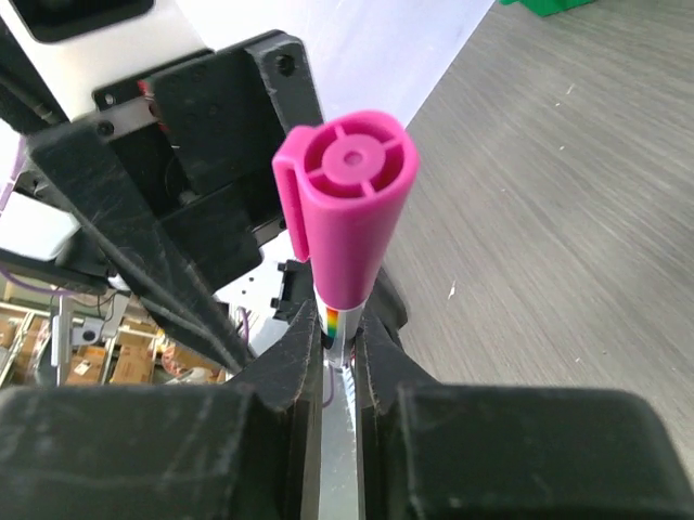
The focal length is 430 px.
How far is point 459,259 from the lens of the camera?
0.495m

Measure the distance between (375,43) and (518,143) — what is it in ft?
1.028

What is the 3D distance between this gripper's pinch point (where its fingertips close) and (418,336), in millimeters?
384

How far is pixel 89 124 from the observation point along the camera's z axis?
0.466 feet

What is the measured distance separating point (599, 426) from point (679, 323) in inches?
13.19

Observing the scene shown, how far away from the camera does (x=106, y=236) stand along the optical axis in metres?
0.145

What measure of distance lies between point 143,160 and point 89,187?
1.05 inches

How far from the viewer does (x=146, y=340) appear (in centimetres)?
348.0

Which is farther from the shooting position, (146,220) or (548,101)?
(548,101)

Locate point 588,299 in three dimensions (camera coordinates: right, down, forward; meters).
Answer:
(0.200, 0.033, 0.351)

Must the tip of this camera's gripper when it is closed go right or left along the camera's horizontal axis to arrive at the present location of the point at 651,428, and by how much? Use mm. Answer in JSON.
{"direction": "right", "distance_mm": 26}

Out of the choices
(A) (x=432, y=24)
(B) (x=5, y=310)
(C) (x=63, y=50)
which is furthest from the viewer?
(B) (x=5, y=310)

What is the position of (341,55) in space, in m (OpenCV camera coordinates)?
(-0.012, -0.318, 0.659)

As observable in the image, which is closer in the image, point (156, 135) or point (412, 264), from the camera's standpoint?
point (156, 135)

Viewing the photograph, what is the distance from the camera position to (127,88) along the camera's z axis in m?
0.157

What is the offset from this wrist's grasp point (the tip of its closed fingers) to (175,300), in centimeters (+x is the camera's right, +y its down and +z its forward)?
(-6.0, -0.3, 0.3)

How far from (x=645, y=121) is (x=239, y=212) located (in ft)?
1.175

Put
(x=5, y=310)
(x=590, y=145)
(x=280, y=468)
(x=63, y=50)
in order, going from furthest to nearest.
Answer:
(x=5, y=310), (x=590, y=145), (x=63, y=50), (x=280, y=468)

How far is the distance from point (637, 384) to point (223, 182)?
313 mm

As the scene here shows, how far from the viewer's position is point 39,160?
0.130 metres

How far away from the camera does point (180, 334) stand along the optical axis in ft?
0.549

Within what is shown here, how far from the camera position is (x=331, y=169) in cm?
5.5

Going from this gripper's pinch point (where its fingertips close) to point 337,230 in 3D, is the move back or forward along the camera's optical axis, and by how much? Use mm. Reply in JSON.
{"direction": "back", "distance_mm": 90}

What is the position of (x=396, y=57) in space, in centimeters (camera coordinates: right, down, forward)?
(7.6, -32.1, 67.2)

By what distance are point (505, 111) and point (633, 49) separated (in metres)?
0.141

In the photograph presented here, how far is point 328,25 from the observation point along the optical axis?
2.060ft

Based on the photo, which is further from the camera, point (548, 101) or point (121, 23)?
point (548, 101)
